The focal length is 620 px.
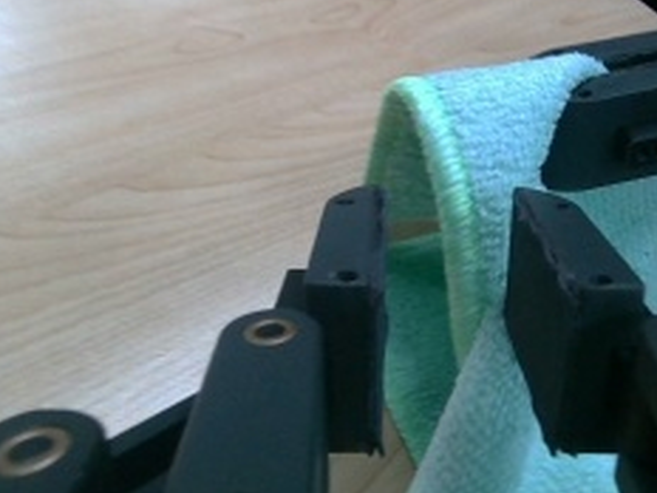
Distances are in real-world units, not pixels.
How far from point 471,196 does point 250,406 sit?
0.228ft

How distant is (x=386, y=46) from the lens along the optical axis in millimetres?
288

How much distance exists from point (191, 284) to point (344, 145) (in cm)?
8.7

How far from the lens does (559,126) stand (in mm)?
118

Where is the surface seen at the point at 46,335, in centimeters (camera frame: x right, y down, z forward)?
(-6.9, 2.2, 16.2)

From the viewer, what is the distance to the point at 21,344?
15.9cm

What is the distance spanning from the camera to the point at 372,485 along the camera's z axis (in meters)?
0.158

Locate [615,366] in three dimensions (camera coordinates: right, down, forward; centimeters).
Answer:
(3.5, 1.5, 7.1)

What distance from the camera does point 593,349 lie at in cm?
7.1

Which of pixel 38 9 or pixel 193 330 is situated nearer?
pixel 193 330

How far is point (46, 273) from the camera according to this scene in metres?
0.173

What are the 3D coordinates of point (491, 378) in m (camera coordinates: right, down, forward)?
(0.030, 0.024, 0.109)

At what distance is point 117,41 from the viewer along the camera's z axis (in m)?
0.238

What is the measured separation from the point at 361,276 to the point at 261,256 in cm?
11.8

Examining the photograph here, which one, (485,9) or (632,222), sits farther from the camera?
(485,9)

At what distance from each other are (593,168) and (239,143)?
131 millimetres

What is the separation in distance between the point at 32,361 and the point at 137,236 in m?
0.046

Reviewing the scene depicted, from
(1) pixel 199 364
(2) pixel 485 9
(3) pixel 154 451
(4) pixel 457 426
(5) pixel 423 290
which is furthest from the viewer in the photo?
(2) pixel 485 9

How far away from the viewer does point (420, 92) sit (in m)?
0.118

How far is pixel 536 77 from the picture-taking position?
11.8cm

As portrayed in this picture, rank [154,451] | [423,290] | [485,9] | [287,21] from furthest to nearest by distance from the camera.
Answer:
[485,9] → [287,21] → [423,290] → [154,451]

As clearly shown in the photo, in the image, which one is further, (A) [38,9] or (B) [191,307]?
(A) [38,9]
